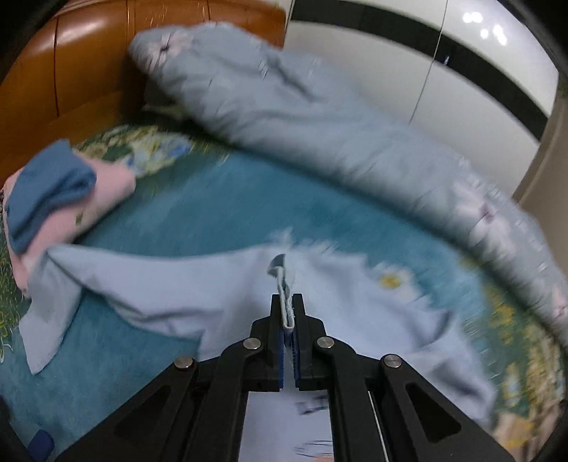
Operator: If I drew a straight line from the surface at (239, 182) to the pale blue-grey quilt at (320, 117), how long would it be?
Robot: 28.4 centimetres
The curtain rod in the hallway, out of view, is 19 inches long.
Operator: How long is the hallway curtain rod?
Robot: The hallway curtain rod is 19 inches long.
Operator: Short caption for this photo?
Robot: Gripper holding cloth over a bed
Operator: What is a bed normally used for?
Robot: It is normally used for sleeping or resting.
Operator: the pale blue-grey quilt at (320, 117) or the surface at (359, 108) nearer to camera
Robot: the pale blue-grey quilt at (320, 117)
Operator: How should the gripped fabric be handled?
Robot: Lift gently, without snagging or tearing
